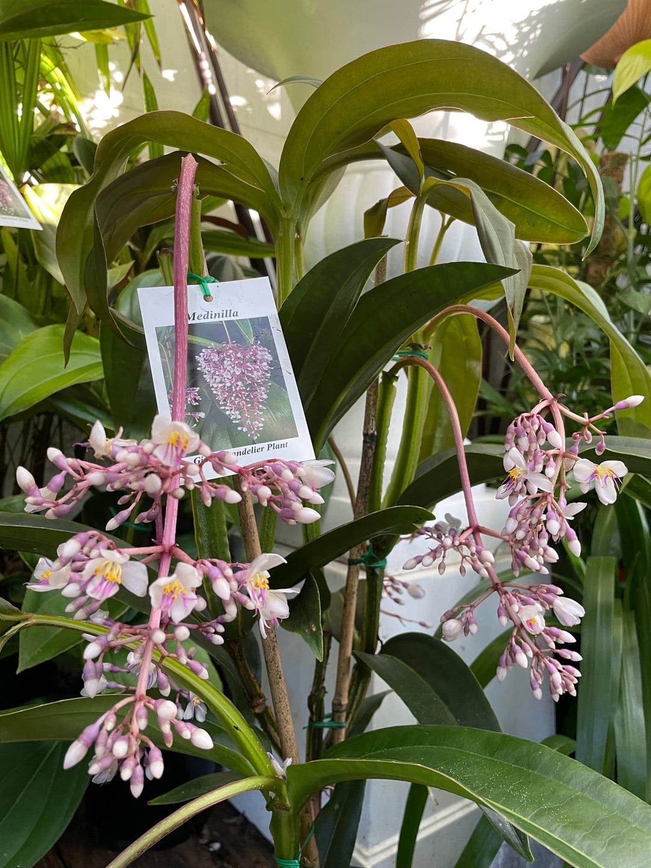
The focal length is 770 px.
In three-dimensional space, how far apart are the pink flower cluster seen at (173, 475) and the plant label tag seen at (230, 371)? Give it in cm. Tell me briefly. They're about 15.7 cm apart.
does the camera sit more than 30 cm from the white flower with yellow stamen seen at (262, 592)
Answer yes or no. Yes.
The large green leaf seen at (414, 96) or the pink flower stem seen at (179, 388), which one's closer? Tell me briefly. The pink flower stem is nearer the lens.
